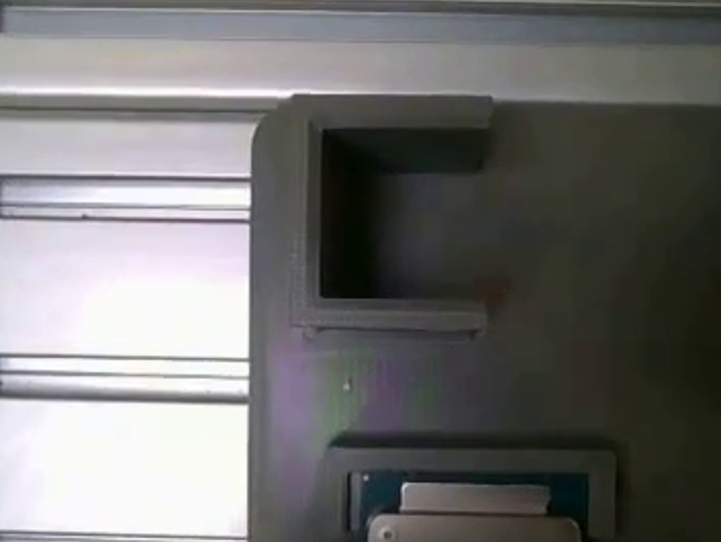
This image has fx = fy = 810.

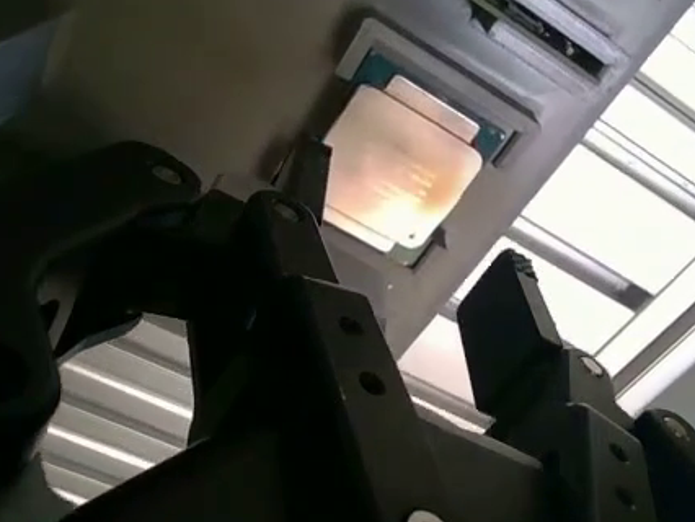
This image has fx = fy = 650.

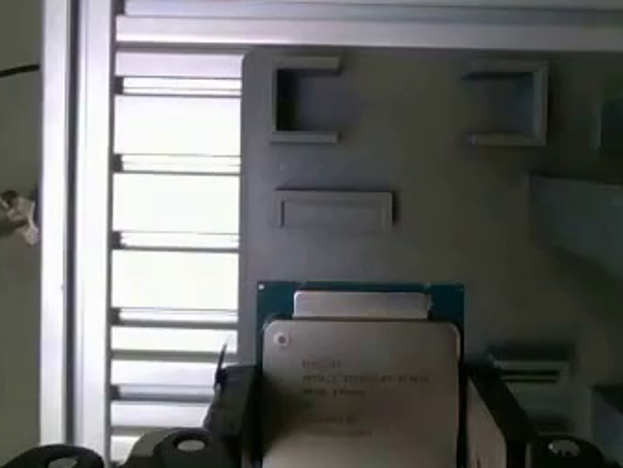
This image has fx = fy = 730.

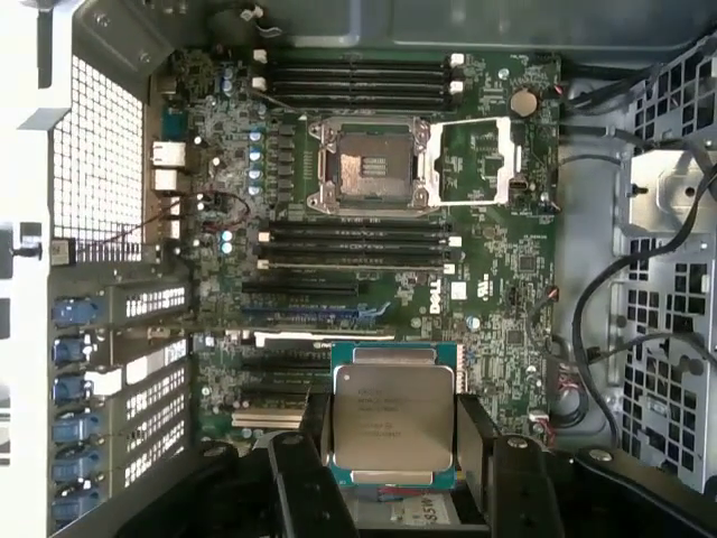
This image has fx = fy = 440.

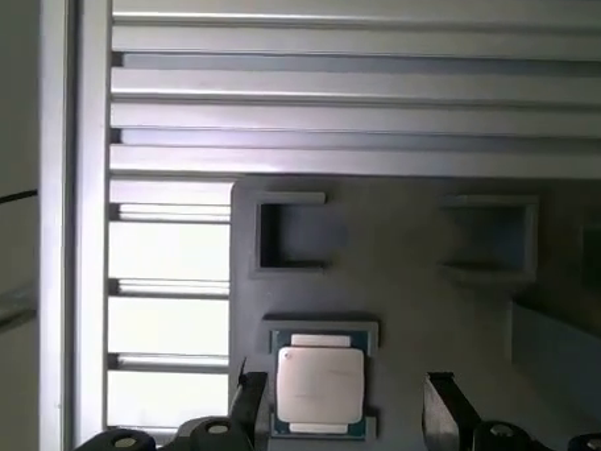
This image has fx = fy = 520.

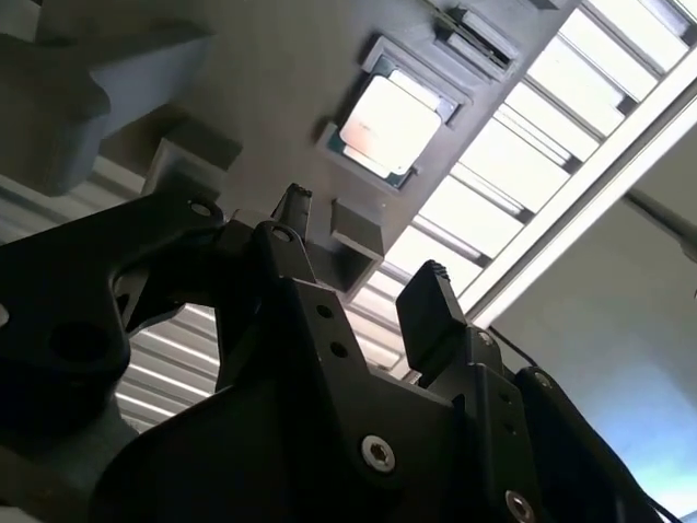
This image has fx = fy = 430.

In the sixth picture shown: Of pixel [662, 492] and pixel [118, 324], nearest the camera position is pixel [118, 324].
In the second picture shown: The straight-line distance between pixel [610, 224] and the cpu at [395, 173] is 8.3 centimeters.
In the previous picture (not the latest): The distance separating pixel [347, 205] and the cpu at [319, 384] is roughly 9.0 centimeters.
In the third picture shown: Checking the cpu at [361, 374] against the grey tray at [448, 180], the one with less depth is the cpu.
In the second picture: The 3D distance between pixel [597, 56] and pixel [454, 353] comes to 12.8 centimeters.
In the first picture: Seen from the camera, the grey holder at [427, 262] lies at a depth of 17.0 centimeters.
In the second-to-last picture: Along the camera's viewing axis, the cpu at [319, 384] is 25.2 centimeters out.
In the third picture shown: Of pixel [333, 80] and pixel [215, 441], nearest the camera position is pixel [215, 441].
